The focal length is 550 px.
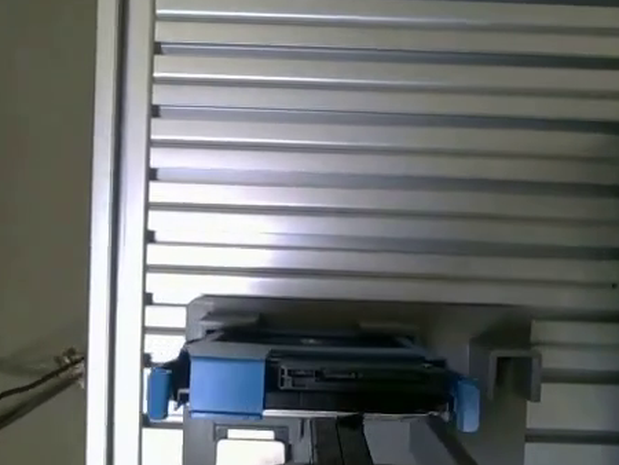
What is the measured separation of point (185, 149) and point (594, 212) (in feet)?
0.878

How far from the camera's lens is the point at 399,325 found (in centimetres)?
34.6

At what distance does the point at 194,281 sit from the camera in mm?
348

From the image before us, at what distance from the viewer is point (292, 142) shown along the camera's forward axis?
0.356 m

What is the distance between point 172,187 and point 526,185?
8.96 inches

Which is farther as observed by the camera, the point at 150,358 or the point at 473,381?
the point at 150,358

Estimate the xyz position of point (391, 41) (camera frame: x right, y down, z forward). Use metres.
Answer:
(0.052, -0.121, 0.360)

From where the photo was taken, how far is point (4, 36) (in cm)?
119.3

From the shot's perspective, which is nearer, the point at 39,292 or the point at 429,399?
the point at 429,399

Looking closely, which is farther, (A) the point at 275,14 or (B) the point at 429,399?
(A) the point at 275,14

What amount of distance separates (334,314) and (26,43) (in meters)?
1.152

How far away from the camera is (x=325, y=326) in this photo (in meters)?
0.344

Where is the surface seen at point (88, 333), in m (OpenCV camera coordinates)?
(-0.140, 0.064, 0.337)

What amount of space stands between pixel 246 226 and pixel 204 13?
142mm

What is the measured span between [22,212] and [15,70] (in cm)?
30.9

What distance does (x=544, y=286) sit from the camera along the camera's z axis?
35.2 centimetres

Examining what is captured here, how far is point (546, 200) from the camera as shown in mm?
356

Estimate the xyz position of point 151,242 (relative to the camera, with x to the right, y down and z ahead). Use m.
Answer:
(-0.102, 0.007, 0.351)

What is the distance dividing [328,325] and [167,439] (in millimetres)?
127

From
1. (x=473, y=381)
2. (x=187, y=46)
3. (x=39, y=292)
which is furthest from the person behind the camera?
(x=39, y=292)

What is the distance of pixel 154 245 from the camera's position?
350 millimetres

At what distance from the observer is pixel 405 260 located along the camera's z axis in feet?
1.151

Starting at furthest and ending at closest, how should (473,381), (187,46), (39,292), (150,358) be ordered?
(39,292)
(187,46)
(150,358)
(473,381)
